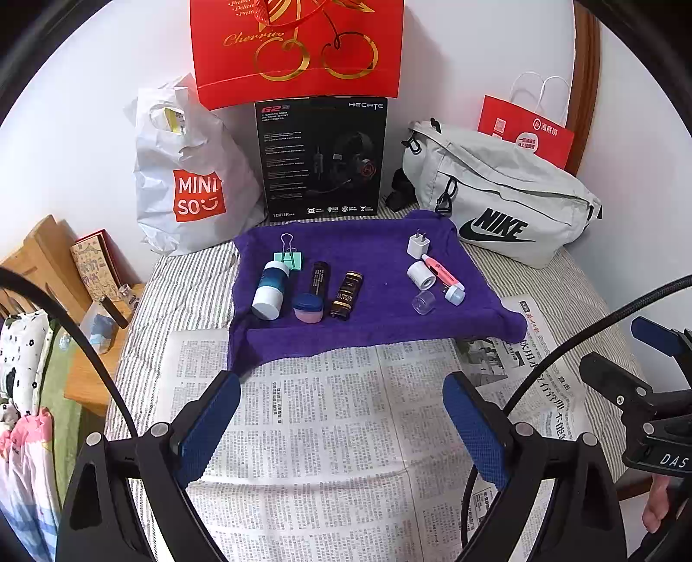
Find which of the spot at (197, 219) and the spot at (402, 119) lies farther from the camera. spot at (402, 119)
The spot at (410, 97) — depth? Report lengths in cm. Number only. 39.3
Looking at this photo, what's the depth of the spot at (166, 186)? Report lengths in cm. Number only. 32.0
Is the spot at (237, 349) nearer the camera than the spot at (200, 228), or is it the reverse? spot at (237, 349)
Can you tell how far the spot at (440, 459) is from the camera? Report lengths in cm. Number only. 21.4
